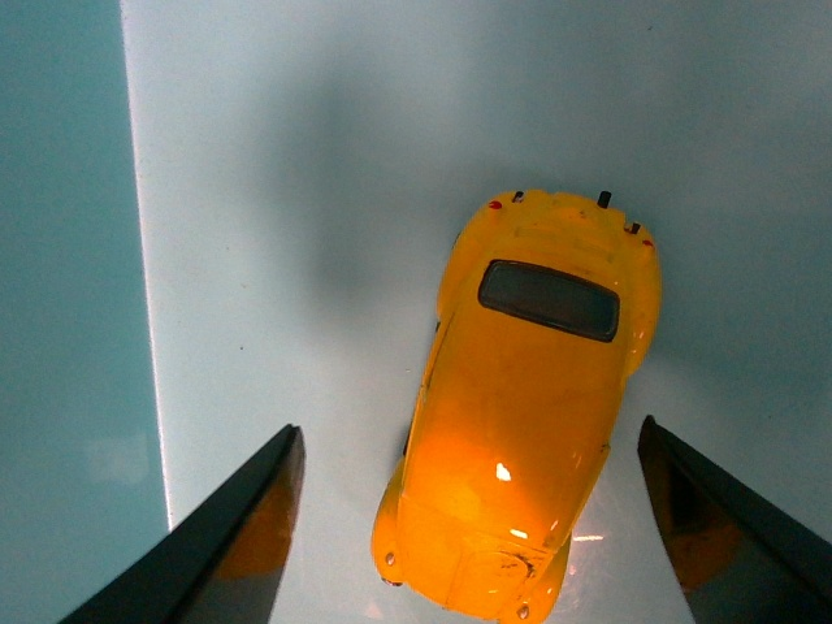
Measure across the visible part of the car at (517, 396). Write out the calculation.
Actual size ≈ 3.5 cm
Edges: (426, 364), (611, 430)
Size in pixels = √((611 − 426)² + (430 − 364)²) = 196 px
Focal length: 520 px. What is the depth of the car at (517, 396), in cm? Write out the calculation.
Distance from the camera = focal length × actual size ÷ size in pixels = 520 × 3.5 ÷ 196 = 9.3 cm
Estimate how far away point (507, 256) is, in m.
0.10
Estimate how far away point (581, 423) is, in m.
0.09
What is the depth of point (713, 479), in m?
0.08
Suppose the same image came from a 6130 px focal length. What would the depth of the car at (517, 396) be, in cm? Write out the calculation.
Distance from the camera = focal length × actual size ÷ size in pixels = 6130 × 3.5 ÷ 196 = 109.5 cm
